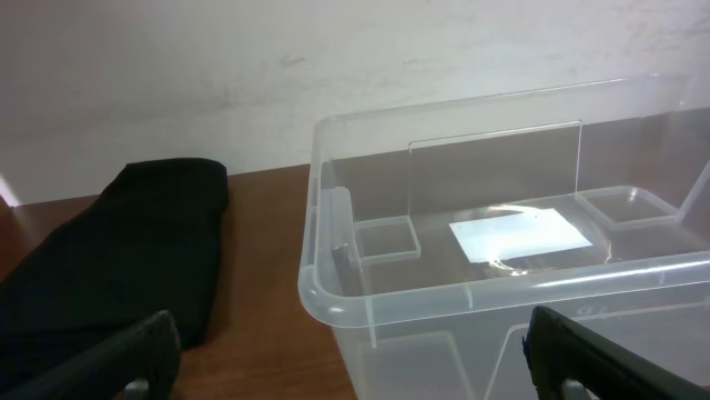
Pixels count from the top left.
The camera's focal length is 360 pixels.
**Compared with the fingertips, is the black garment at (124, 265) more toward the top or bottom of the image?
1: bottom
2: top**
2

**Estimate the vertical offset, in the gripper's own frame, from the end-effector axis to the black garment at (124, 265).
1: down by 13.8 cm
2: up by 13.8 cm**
1

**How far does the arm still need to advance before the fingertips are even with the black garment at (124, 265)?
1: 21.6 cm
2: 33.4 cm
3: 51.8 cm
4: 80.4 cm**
1

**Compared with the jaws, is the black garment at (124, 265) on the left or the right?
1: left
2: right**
1

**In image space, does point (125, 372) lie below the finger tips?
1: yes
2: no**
1

